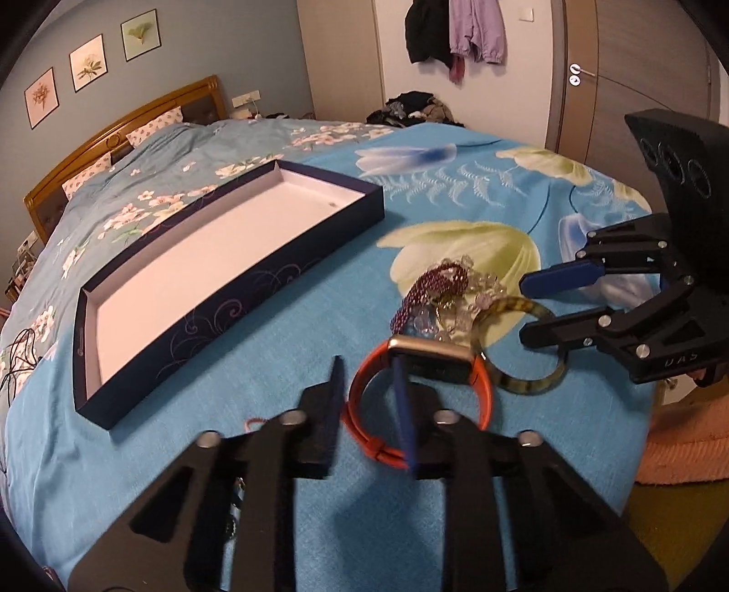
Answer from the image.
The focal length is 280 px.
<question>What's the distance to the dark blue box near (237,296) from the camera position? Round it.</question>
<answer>17 centimeters</answer>
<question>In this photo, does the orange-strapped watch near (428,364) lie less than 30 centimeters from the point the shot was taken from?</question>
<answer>Yes</answer>
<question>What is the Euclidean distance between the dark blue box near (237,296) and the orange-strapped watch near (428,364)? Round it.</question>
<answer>12 centimeters</answer>
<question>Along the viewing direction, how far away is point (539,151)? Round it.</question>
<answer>35 centimeters</answer>
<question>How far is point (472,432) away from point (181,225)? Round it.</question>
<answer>33 centimeters</answer>
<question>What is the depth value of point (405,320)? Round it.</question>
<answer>16 centimeters</answer>
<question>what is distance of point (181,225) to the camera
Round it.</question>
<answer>26 centimeters</answer>
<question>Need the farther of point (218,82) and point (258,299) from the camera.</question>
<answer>Point (218,82)</answer>
